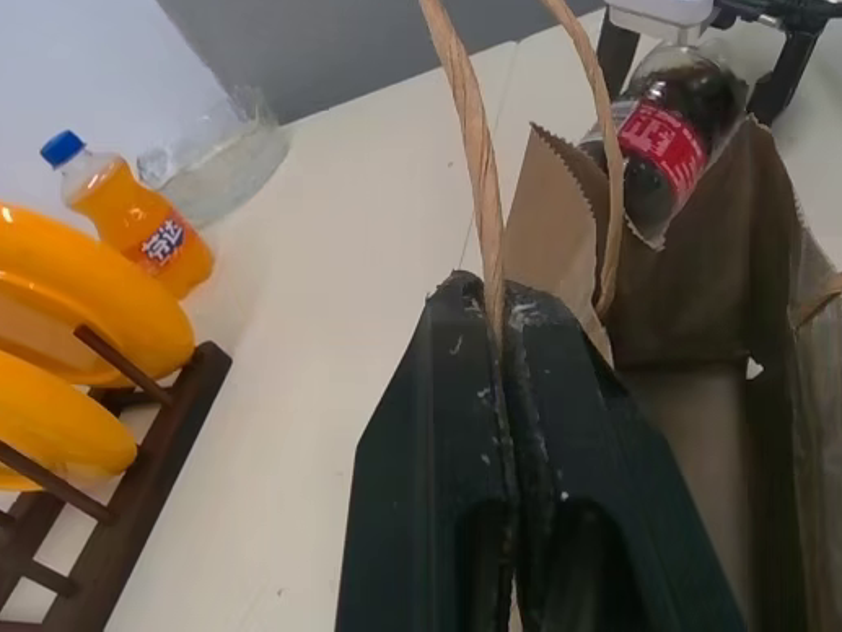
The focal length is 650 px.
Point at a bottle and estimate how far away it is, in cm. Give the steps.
Position in the image: (134, 220)
Endpoints: (51, 141), (199, 283)
Span in pixels = sqrt((199 - 51)^2 + (283 - 141)^2) = 205 px
Physical span: about 14.9 cm
Depth = focal length * physical span / span in pixels = 650 * 14.9 / 205 = 47.2 cm
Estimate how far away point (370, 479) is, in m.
0.06
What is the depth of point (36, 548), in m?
0.38
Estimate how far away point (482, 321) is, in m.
0.08
